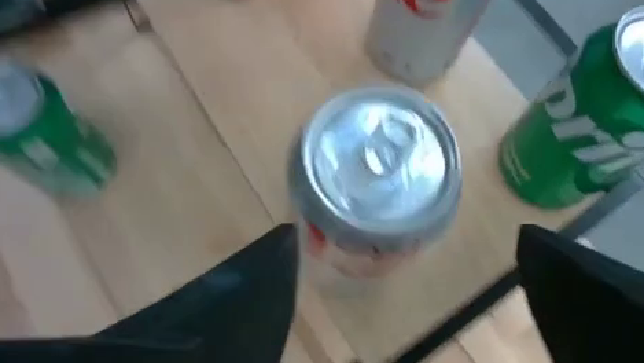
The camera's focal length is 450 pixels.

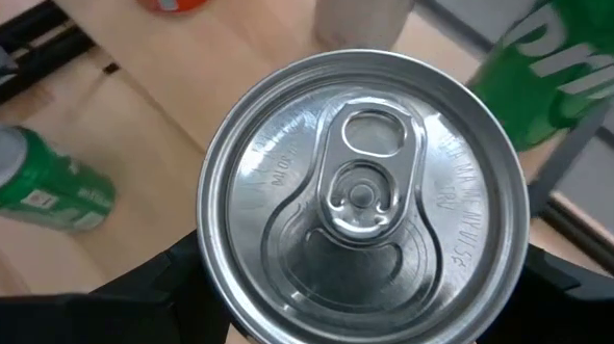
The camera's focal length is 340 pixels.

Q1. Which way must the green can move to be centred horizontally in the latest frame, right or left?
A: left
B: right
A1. B

